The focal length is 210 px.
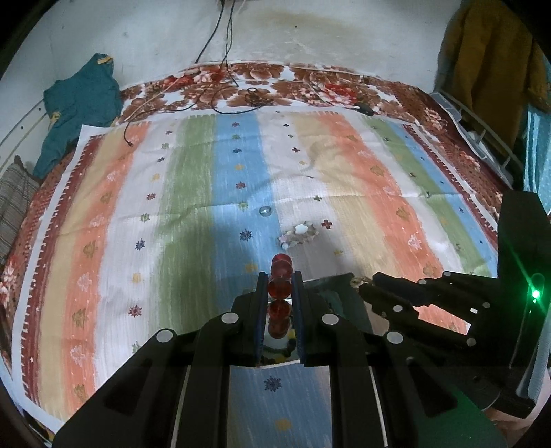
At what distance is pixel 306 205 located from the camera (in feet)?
1.272

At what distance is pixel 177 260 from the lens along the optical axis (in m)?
0.301

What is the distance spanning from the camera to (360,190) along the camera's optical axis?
16.80 inches

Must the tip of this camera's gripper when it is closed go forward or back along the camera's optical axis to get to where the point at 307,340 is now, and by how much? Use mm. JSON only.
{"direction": "back", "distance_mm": 61}

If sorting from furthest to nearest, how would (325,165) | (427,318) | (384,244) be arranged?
(325,165)
(384,244)
(427,318)

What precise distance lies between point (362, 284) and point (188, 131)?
0.556 meters

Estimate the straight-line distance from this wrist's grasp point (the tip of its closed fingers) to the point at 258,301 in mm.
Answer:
39

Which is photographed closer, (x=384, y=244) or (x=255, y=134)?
(x=384, y=244)

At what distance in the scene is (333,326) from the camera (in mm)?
72

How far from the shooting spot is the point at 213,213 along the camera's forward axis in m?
0.361

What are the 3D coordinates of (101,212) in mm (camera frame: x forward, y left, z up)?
(332, 377, 32)

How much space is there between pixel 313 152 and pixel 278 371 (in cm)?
45.8

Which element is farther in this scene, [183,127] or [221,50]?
[221,50]

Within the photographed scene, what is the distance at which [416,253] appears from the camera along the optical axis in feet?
1.159

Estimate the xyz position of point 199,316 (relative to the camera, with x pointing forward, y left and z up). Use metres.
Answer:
(0.257, 0.109, -0.121)

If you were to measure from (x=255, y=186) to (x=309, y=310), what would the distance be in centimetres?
34.7

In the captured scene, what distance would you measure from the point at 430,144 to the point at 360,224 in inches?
25.32

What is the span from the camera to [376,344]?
65 millimetres

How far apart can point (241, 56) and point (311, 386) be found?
3.547ft

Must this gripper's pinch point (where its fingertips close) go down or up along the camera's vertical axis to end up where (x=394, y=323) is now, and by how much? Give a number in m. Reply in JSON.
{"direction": "down", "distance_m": 0.030}

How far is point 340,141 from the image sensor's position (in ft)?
1.754

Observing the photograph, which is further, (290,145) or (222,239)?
(290,145)

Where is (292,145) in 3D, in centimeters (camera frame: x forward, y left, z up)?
(49.8, -3.2, 20.3)

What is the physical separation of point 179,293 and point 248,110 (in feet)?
1.870

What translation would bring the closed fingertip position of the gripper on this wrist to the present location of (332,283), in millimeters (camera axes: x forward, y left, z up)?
(130, -69, -37)

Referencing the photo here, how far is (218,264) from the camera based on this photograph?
30.8cm

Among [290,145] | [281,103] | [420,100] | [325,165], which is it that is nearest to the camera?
[325,165]
